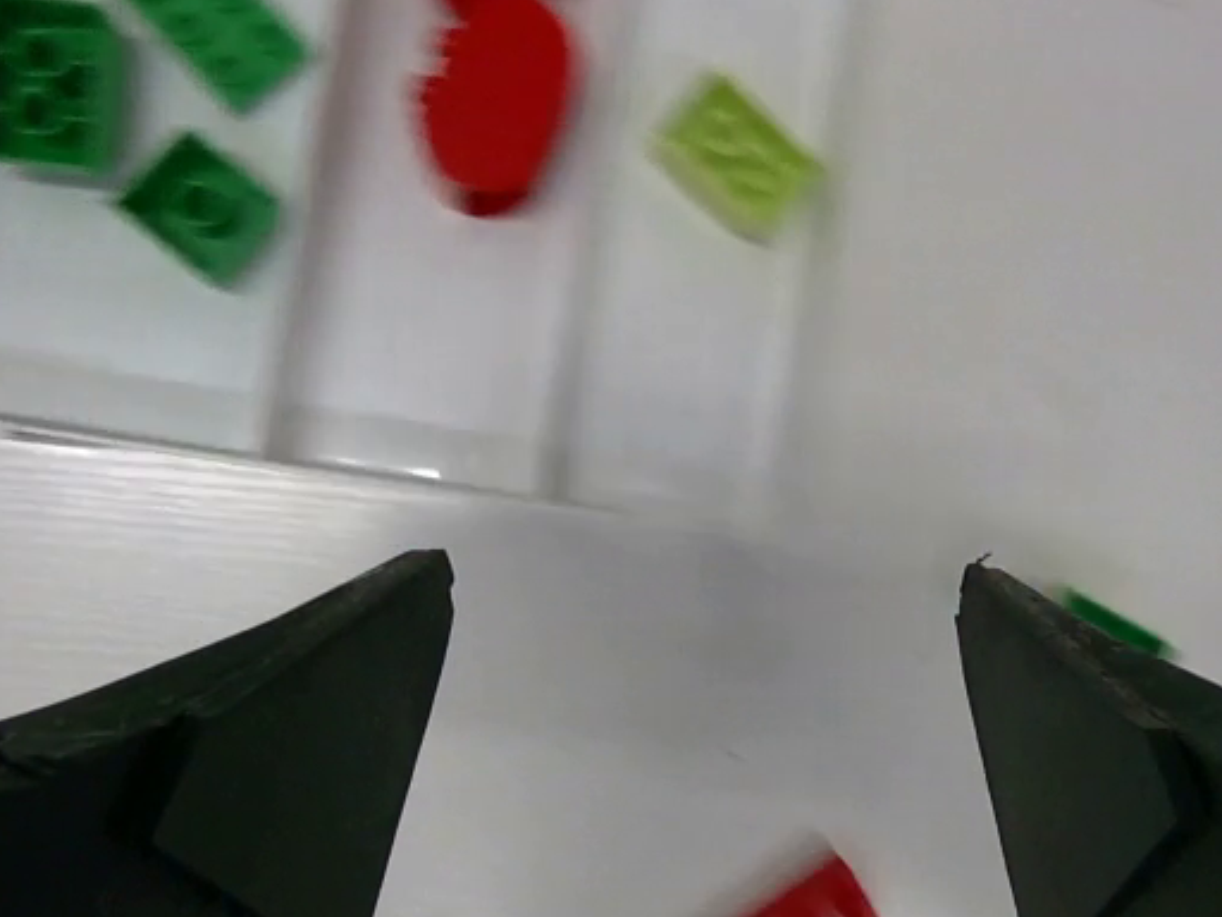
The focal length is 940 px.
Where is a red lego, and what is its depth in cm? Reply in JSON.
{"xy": [495, 99], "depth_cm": 27.5}
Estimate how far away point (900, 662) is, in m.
0.344
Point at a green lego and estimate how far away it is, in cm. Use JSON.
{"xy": [194, 199], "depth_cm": 26.5}
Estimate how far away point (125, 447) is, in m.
0.281
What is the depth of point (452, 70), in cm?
27.2
